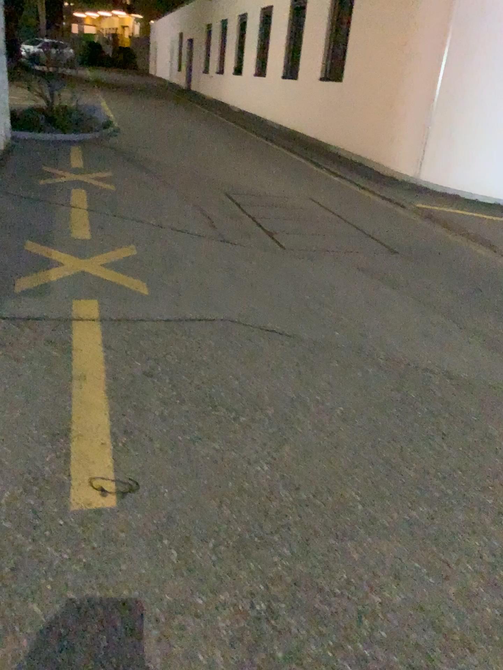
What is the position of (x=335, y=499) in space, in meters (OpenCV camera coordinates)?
(0.32, 0.64, 2.08)

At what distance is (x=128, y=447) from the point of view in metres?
2.19

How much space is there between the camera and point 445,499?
7.11ft

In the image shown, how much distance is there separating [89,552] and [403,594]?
3.21ft

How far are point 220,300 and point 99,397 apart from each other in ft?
4.50

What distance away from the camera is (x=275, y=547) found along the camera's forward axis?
183 cm

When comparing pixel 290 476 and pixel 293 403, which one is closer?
pixel 290 476

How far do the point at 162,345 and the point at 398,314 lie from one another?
178 centimetres

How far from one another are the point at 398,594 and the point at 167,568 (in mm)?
715

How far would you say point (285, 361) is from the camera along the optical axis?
305 cm

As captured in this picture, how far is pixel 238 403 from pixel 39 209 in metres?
3.28

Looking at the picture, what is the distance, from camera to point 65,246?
4.22 meters

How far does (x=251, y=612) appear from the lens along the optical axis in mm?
1600

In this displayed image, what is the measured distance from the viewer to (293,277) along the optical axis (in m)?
4.28

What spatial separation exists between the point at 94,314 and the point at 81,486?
1.46 m

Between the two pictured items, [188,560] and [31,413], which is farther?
[31,413]

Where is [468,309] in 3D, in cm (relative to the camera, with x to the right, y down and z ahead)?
(166, -14, 424)

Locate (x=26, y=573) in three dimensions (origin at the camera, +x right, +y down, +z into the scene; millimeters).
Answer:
(-650, 713, 1617)

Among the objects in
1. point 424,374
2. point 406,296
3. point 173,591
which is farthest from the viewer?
point 406,296

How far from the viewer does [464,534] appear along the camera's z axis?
6.59ft

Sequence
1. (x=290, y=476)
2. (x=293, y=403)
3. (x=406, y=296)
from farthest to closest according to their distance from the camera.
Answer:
(x=406, y=296) > (x=293, y=403) > (x=290, y=476)

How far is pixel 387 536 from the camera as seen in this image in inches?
76.3

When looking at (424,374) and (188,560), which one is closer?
(188,560)
